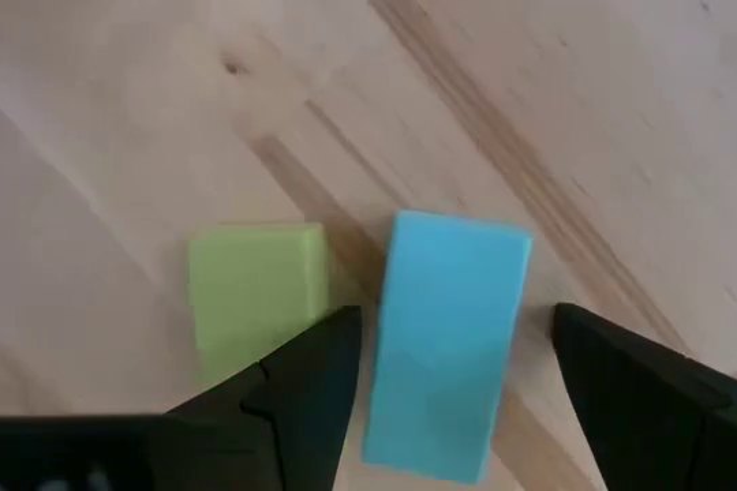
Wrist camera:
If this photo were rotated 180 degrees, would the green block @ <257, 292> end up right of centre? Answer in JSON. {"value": "yes"}
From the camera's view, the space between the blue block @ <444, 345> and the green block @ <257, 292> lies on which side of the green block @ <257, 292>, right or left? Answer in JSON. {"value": "right"}
